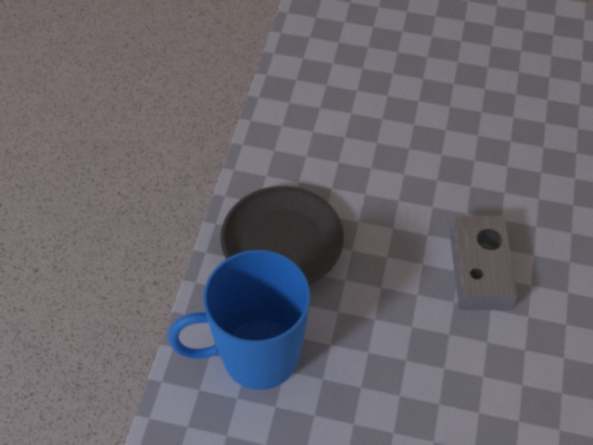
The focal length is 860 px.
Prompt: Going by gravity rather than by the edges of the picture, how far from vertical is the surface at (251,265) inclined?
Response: 2 deg

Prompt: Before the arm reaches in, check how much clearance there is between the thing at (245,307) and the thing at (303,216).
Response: 1.1 inches

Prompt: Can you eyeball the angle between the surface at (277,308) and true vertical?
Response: 6 deg

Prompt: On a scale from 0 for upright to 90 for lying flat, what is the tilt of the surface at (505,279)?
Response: 90 deg

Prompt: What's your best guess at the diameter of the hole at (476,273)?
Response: 0.5 inches

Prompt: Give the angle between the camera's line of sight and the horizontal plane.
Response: 56 deg

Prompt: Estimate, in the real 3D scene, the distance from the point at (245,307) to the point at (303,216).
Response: 5.8 inches

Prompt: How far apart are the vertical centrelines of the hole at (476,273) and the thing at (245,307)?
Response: 9.3 inches

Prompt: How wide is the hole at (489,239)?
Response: 1.1 inches

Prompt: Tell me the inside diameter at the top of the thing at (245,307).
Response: 3.5 inches

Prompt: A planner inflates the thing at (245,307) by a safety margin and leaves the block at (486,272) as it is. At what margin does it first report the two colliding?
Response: 6.7 inches

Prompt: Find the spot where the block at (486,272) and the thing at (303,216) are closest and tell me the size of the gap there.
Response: 4.7 inches

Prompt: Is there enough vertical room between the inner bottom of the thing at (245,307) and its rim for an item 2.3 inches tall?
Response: yes

